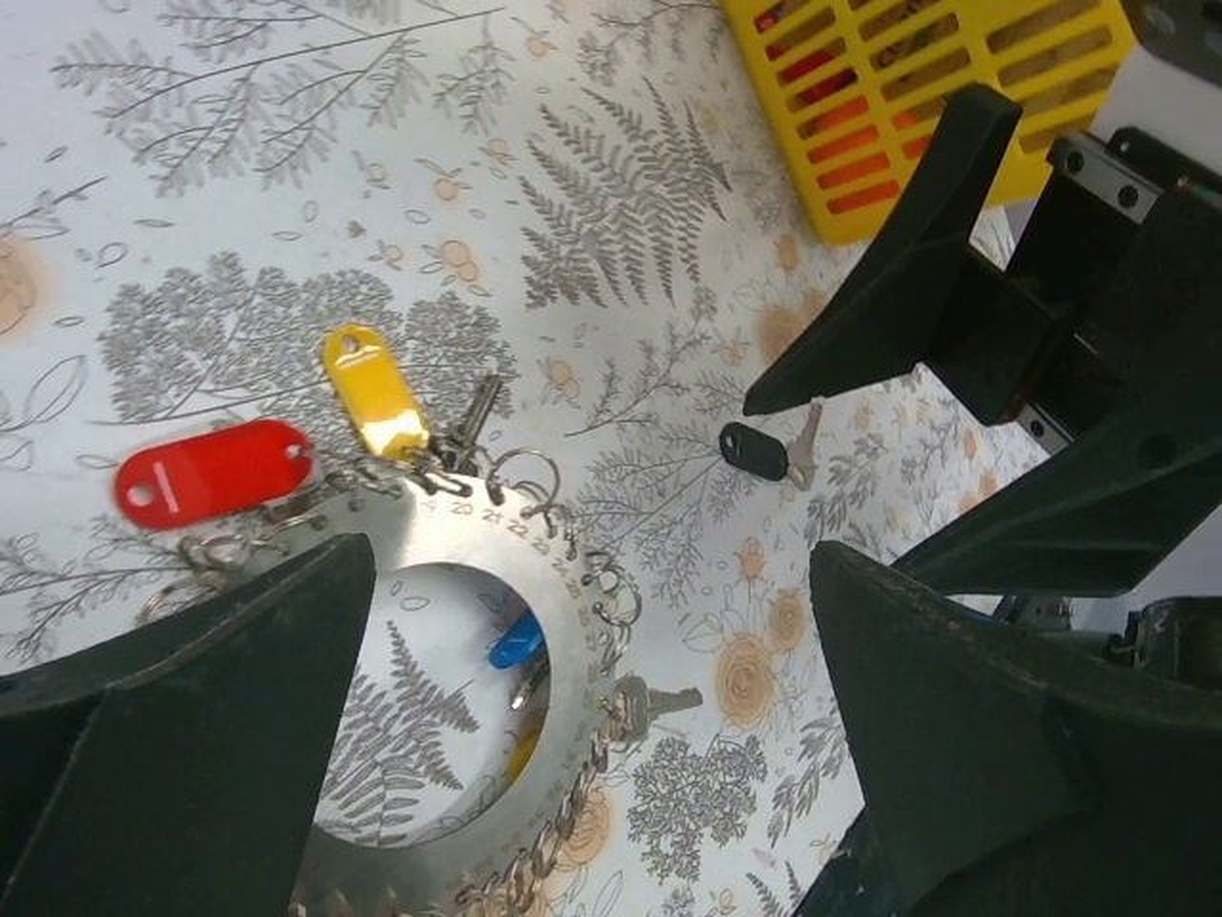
Input: Is the breadth of the small yellow key at (363, 371) smaller than 10 mm?
(A) No (B) Yes
Output: (A) No
Input: What would a ruler say the small yellow key at (363, 371) is, lengthwise?
(A) 46 mm (B) 116 mm (C) 73 mm (D) 184 mm
Output: (A) 46 mm
Input: Could you tell me the width of the red key at (172, 486)?
(A) 41 mm (B) 21 mm (C) 6 mm (D) 11 mm
Output: (B) 21 mm
Input: Range to the small yellow key at (363, 371)?
(A) 240 mm (B) 151 mm
Output: (A) 240 mm
Input: Can you tell me whether the red key at (172, 486) or the blue key at (520, 644) is closer to the camera?
(A) the blue key (B) the red key
Output: (B) the red key
